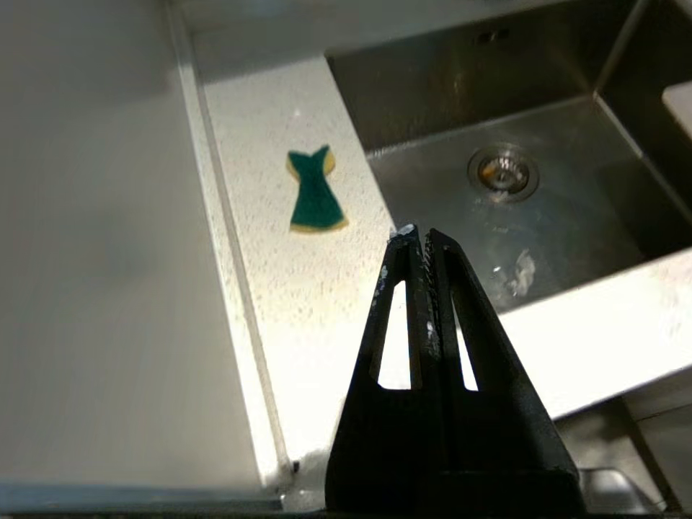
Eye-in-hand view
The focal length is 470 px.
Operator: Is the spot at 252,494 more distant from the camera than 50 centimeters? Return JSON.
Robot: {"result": false}
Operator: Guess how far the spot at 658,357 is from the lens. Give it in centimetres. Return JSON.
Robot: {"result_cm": 39.9}
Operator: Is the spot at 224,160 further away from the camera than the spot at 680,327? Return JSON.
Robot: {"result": true}
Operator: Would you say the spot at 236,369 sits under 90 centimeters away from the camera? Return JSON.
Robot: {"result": true}
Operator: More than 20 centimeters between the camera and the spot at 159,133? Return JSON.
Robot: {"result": true}
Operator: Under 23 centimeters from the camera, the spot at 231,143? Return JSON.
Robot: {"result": false}
